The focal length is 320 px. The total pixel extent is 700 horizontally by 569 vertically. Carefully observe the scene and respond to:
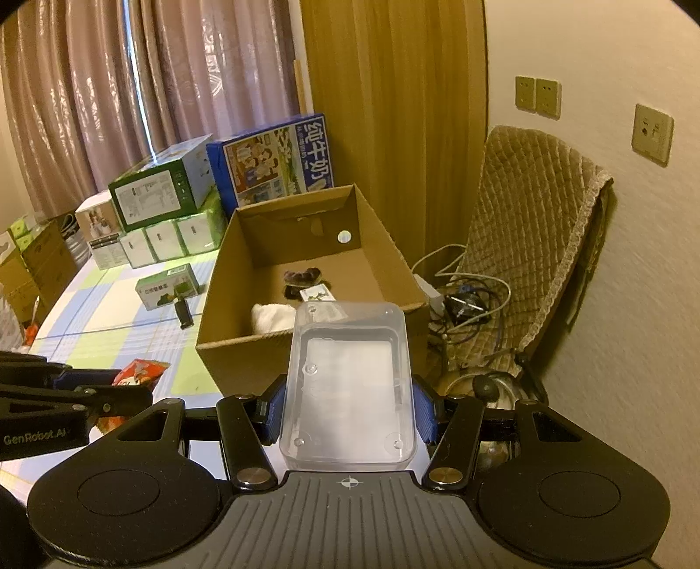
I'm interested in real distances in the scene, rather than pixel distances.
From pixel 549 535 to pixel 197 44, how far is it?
1.833m

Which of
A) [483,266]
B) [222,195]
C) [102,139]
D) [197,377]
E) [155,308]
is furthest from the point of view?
[102,139]

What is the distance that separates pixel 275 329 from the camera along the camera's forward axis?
415 mm

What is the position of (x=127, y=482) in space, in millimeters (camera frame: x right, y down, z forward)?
(-43, 35, 46)

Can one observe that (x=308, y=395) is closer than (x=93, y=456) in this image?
No

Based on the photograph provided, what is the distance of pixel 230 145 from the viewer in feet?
1.935

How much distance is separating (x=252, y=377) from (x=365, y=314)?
19.5cm

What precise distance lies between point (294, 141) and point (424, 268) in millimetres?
613

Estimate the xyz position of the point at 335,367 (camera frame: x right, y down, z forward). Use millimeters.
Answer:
(-5, 27, 133)

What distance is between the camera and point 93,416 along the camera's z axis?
0.388 feet

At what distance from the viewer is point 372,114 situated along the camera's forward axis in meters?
0.773

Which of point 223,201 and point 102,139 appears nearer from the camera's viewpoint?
point 223,201

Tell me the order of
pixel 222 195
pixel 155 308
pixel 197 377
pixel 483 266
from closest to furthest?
pixel 197 377 → pixel 155 308 → pixel 222 195 → pixel 483 266

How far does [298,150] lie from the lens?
2.335 feet

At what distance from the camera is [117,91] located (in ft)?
3.600

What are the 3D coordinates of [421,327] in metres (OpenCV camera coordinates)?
(0.069, 0.023, 0.304)

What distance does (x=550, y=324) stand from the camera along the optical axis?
0.752m

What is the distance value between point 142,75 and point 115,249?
1.153 m

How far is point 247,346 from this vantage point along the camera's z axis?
0.918ft

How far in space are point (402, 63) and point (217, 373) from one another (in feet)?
2.786

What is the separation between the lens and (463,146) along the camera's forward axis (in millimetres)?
870

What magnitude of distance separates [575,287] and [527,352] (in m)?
0.200

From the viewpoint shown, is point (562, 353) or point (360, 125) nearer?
point (562, 353)
